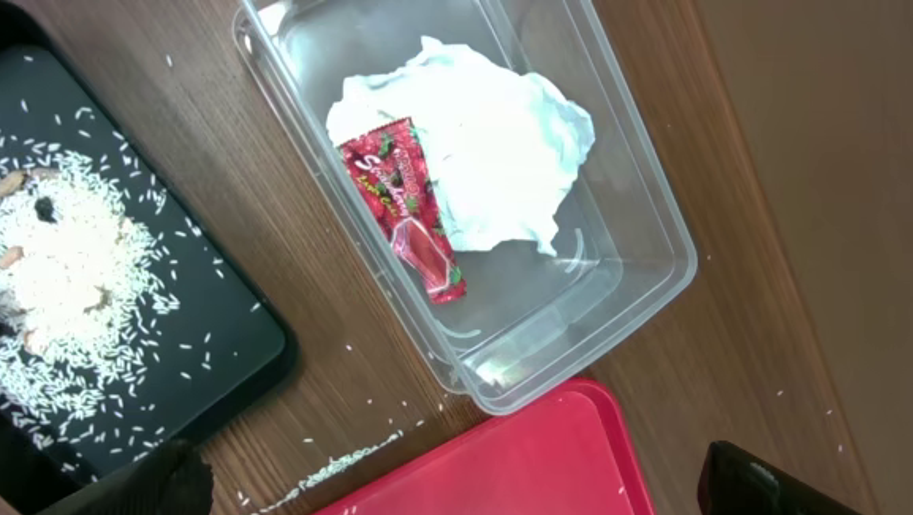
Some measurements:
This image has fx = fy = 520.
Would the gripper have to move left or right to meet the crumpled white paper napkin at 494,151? Right.
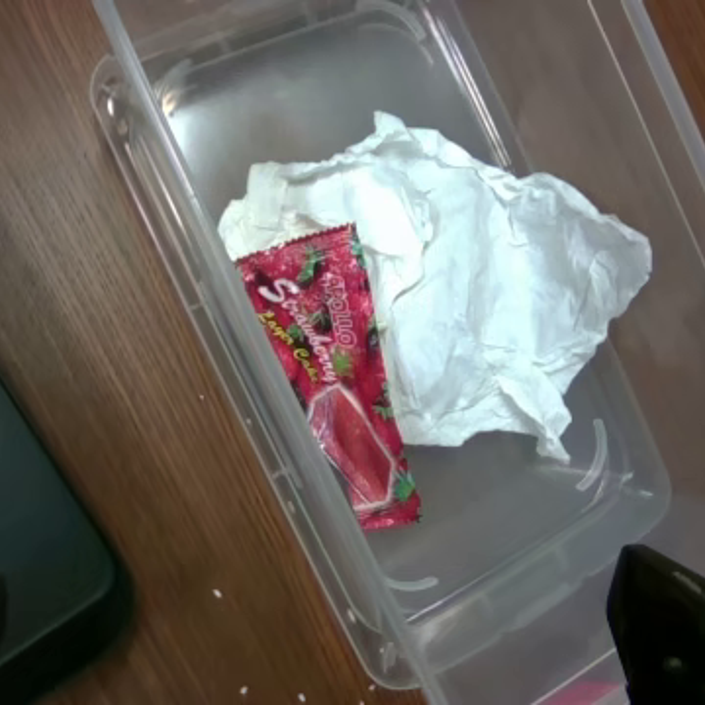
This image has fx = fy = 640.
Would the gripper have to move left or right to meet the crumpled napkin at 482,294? Right.
